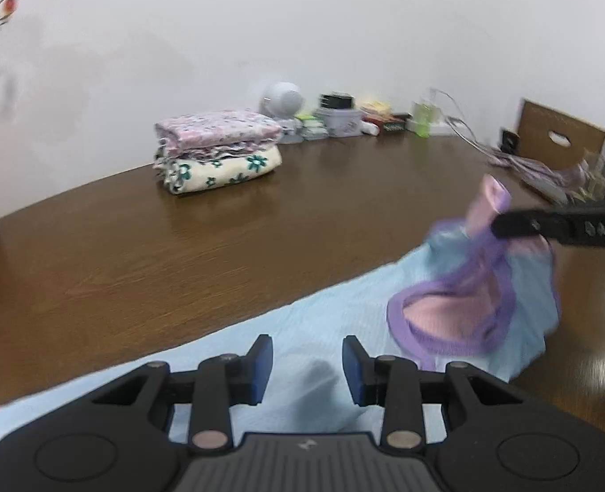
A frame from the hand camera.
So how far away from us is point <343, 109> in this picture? Its depth is about 74.2 cm.
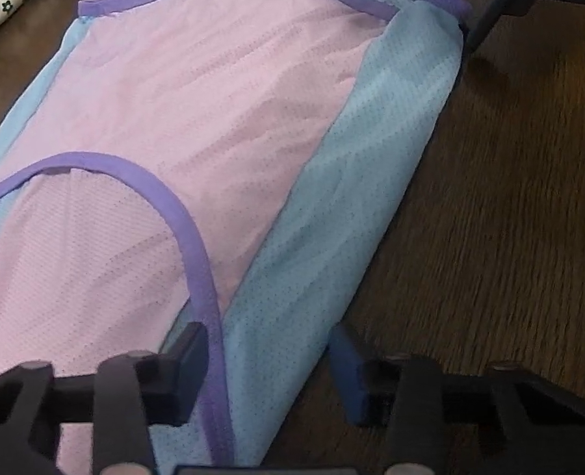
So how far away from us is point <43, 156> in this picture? Its depth is about 27.2 cm.
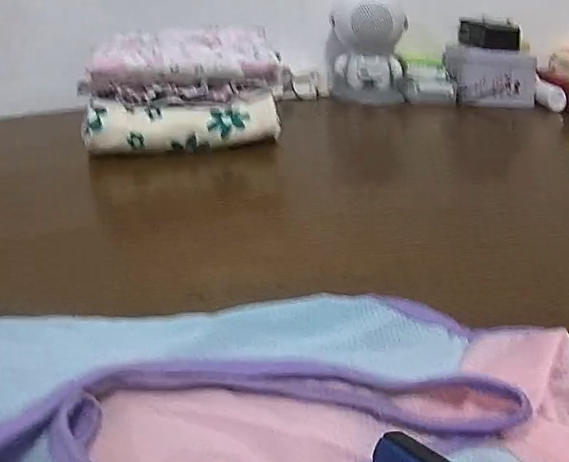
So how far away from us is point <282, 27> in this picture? Its depth is about 71.3 cm.
